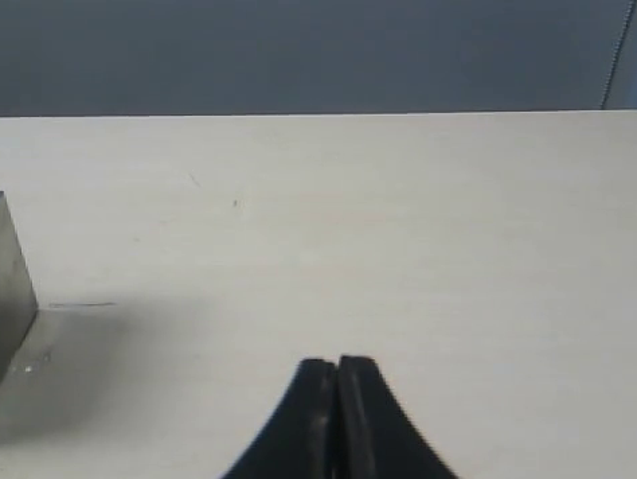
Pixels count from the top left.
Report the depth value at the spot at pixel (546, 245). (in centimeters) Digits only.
46.9
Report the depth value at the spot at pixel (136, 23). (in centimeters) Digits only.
79.5
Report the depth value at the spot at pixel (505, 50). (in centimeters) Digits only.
84.1
